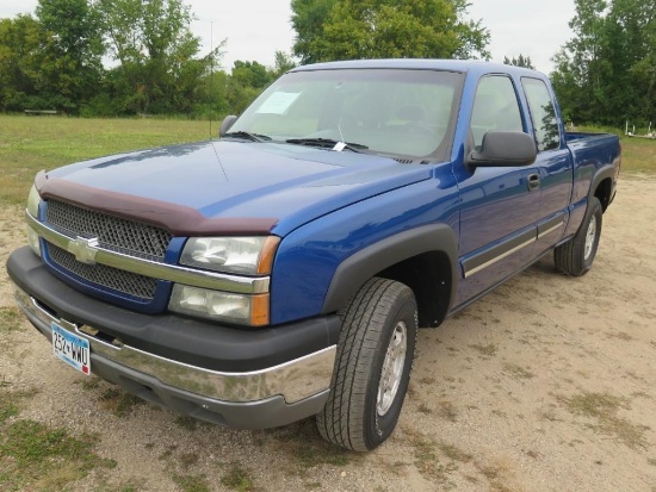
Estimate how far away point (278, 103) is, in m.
3.67
